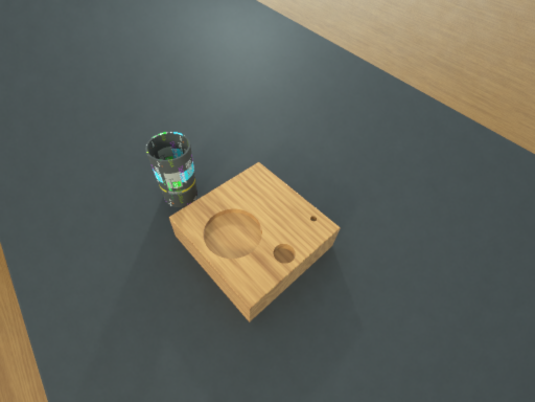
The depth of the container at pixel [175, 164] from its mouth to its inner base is 6.1 cm.
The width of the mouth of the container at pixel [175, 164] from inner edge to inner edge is 3.5 cm.
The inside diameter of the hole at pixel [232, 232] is 5.0 cm.
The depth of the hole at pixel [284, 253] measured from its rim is 0.8 cm.
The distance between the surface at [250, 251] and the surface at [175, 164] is 9.9 cm.
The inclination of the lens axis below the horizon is 52 degrees.
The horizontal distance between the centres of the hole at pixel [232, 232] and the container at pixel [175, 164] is 8.9 cm.
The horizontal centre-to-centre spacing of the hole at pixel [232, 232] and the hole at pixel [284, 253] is 4.7 cm.
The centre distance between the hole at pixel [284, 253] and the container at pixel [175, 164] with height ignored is 13.3 cm.
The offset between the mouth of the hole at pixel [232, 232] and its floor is 0.6 cm.
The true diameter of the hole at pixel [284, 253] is 1.8 cm.
